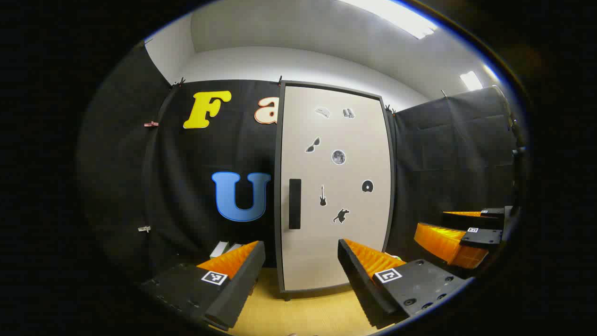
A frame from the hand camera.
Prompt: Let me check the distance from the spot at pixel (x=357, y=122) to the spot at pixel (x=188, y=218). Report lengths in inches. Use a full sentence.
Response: The distance separating the spot at pixel (x=357, y=122) and the spot at pixel (x=188, y=218) is roughly 37.4 inches.

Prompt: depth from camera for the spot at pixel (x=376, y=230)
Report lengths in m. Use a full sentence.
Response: The camera sees the spot at pixel (x=376, y=230) at a depth of 0.391 meters.

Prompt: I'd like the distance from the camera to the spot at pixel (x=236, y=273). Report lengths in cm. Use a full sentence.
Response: The spot at pixel (x=236, y=273) is at a depth of 7.6 centimeters.

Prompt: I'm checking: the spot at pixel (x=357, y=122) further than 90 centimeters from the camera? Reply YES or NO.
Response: NO

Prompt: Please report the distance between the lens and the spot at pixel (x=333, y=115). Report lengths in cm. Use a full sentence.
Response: The z-distance from the camera to the spot at pixel (x=333, y=115) is 43.0 centimeters.

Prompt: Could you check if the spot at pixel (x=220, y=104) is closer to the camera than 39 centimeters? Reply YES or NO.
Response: NO

